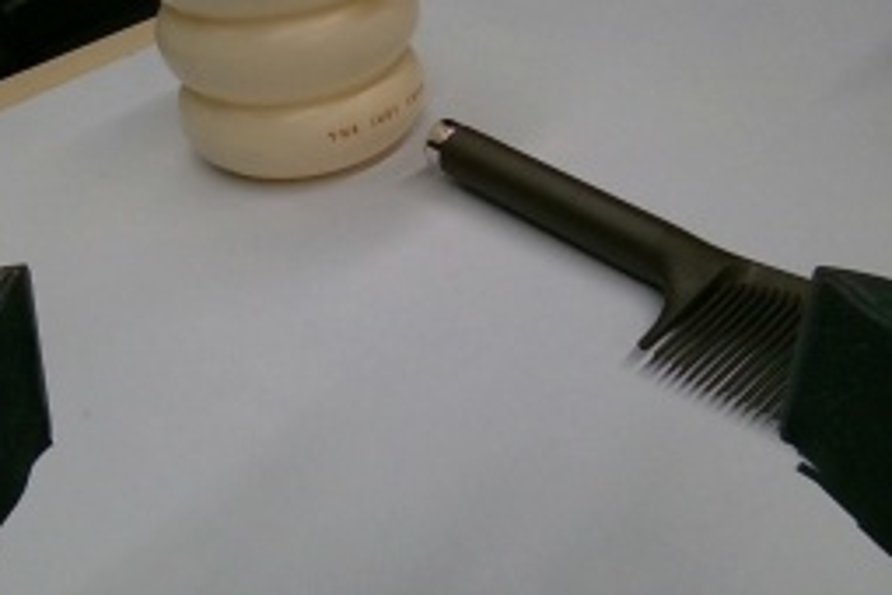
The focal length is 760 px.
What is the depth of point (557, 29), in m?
0.381
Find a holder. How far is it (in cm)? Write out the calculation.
Pixel: (295, 29)
Endpoints: (155, 30), (417, 18)
Size in the image = sqrt((417 - 155)^2 + (30 - 18)^2) = 262 px
True size ≈ 9.6 cm
Depth = focal length * true size / size in the image = 760 * 9.6 / 262 = 27.8 cm
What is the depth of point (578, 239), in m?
0.239
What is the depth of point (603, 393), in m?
0.198
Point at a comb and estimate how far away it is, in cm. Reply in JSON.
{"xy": [613, 243], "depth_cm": 22.9}
